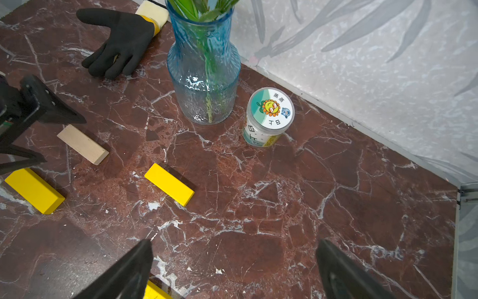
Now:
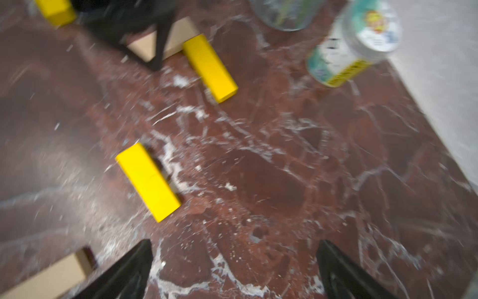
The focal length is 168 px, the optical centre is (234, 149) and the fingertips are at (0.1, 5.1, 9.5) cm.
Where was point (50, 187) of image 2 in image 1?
out of view
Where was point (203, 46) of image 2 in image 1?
[160, 170]
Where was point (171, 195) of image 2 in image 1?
out of view
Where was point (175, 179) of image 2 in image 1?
[174, 288]
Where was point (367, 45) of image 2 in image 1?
[271, 128]
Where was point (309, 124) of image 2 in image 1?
[263, 185]
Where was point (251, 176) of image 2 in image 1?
[233, 252]
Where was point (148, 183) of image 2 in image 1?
out of view
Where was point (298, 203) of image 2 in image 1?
[278, 255]
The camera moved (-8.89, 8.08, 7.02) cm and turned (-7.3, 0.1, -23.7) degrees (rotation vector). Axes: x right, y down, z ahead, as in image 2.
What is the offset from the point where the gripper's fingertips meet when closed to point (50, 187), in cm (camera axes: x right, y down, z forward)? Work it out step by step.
In image 1: out of view, so can't triangulate
Depth ~ 19.5 cm
Right of the camera ~ -21.5 cm
Down from the camera ~ 4.1 cm
Offset = (right, down, depth) - fingertips = (-21.5, 4.1, 19.5) - (0.1, 5.1, 9.5) = (-21.6, -1.0, 10.0) cm
If I closed now, would that point be between the fingertips? no
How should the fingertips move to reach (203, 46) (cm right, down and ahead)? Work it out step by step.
In image 1: (160, 170)
Lens distortion: small, but non-square pixels can throw off triangulation
Depth ~ 24.2 cm
Right of the camera ~ -4.4 cm
Down from the camera ~ -13.8 cm
Offset = (right, down, depth) - fingertips = (-4.4, -13.8, 24.2) - (0.1, 5.1, 9.5) = (-4.5, -18.9, 14.7) cm
If I closed now, would that point be between the fingertips? no
